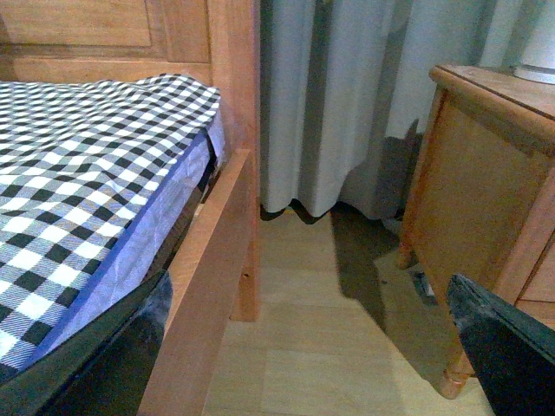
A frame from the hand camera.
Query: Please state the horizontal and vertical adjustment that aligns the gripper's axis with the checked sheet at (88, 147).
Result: Left 16.2 cm, down 2.4 cm.
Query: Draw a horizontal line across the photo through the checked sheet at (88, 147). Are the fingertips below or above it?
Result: Below.
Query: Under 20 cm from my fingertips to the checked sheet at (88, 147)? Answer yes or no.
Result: No.
